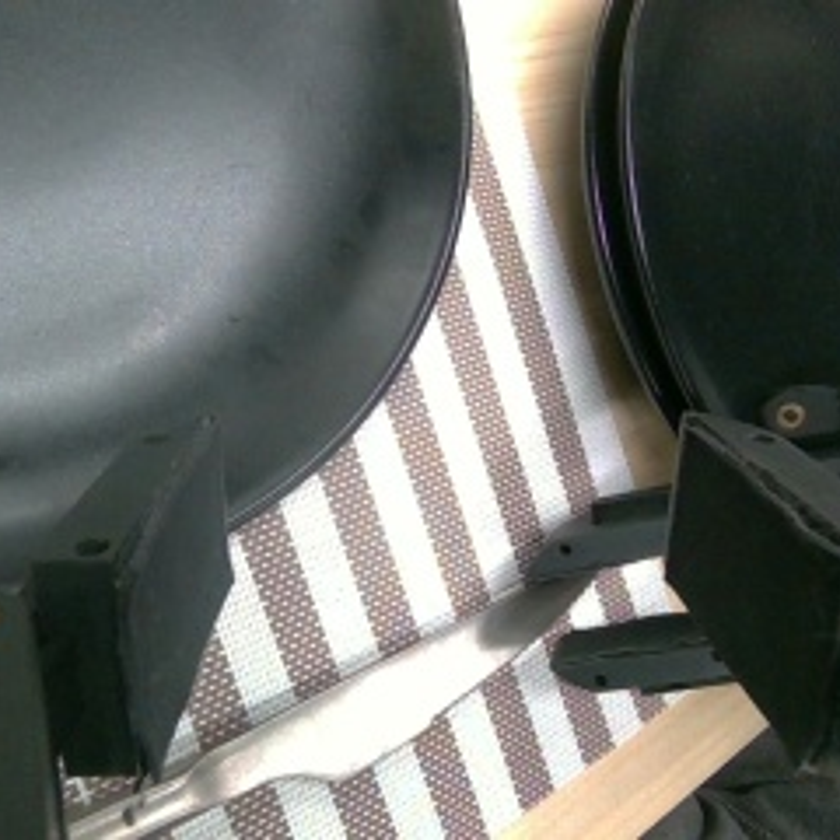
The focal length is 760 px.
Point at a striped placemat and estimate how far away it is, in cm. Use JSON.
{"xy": [484, 453], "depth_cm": 20.0}
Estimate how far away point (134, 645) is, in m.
0.07
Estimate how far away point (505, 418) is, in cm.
20.4
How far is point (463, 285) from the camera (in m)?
0.20
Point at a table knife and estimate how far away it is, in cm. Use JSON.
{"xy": [334, 733], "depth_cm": 17.3}
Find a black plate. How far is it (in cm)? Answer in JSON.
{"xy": [33, 229], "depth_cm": 14.6}
